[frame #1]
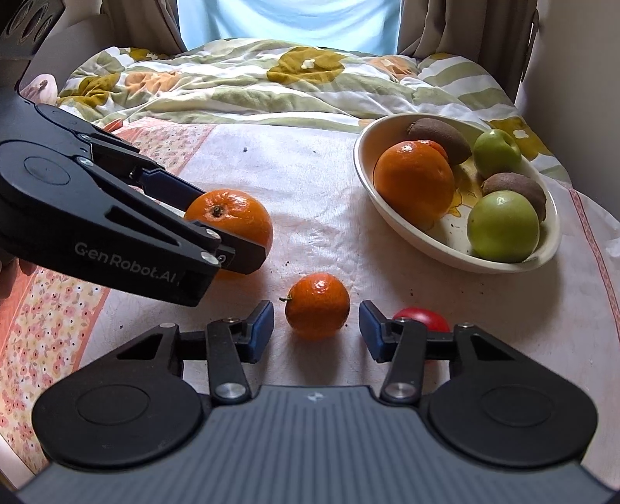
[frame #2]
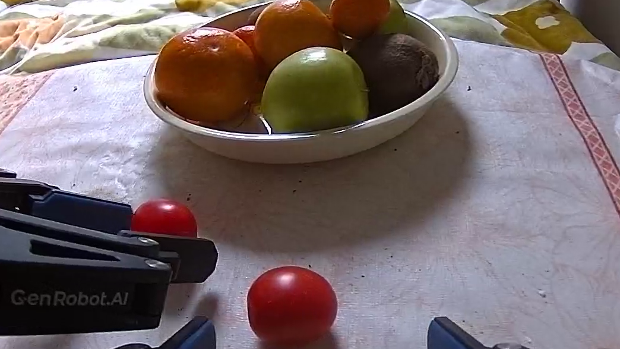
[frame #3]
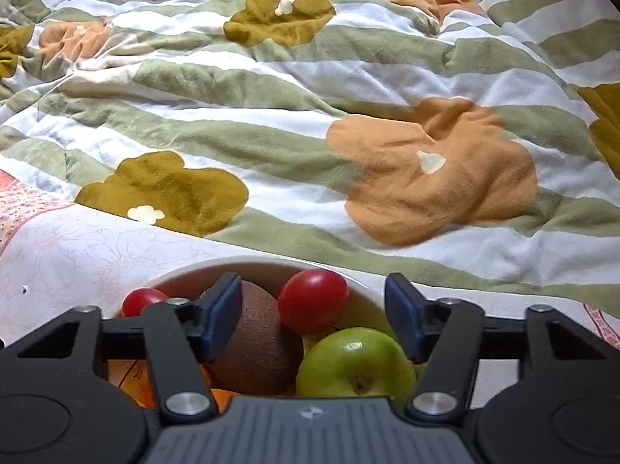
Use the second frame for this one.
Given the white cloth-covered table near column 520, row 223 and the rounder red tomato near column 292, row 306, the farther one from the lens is the white cloth-covered table.
